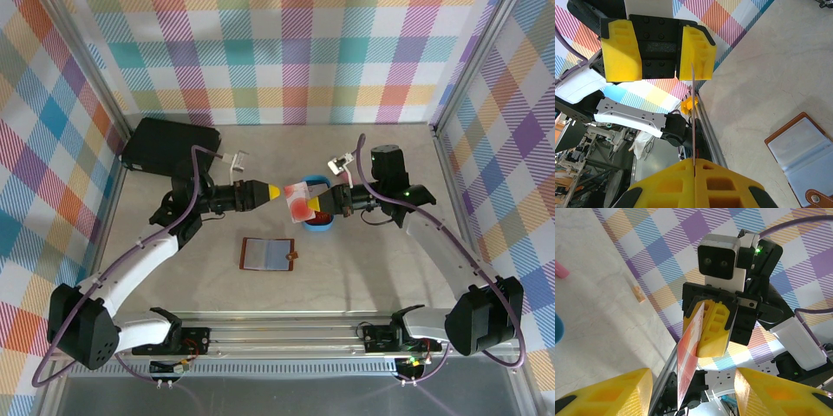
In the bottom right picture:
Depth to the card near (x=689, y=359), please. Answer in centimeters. 13.8 centimeters
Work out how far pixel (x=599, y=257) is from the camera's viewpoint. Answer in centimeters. 54.7 centimeters
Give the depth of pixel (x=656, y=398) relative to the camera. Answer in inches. 19.4 inches
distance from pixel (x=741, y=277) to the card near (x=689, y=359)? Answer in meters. 0.119 meters
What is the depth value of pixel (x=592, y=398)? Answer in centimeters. 6.3 centimeters
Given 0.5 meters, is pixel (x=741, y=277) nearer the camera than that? Yes
